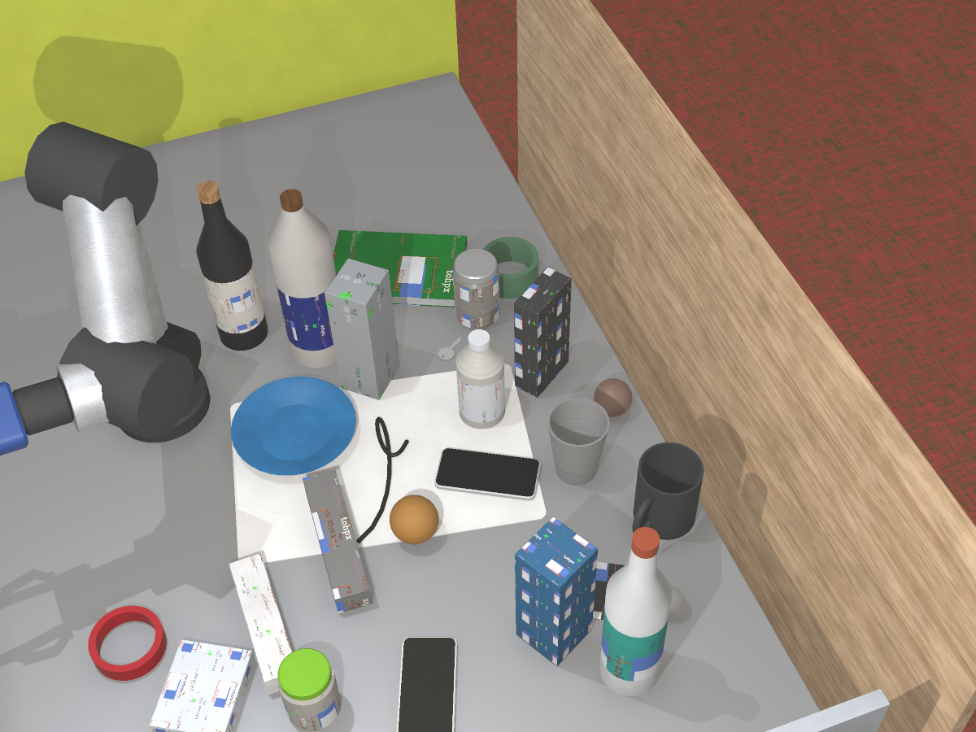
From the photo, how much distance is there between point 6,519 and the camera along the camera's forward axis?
1.80m

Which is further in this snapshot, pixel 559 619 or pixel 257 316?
pixel 257 316

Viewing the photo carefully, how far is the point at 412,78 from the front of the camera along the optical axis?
2413 mm

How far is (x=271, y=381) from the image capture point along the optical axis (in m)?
1.95

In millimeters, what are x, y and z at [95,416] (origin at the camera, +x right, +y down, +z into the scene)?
(-453, 58, 1484)

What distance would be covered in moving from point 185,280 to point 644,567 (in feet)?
3.33

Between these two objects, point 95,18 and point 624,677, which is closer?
point 624,677

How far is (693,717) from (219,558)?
66.3 centimetres

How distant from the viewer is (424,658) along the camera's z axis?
1.63m

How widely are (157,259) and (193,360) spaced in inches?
13.88

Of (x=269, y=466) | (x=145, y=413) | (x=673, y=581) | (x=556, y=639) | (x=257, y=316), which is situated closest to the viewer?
(x=145, y=413)

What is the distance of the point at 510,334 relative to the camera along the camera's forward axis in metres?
2.00

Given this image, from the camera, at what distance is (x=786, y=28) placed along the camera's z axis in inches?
144.20

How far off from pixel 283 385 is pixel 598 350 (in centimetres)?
48.1

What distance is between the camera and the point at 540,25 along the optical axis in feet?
7.56

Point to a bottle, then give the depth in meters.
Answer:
(481, 382), 1.795 meters

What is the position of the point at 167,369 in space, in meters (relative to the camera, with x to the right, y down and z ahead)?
(-0.372, 0.004, 1.492)

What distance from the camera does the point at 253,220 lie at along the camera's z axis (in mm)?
2180
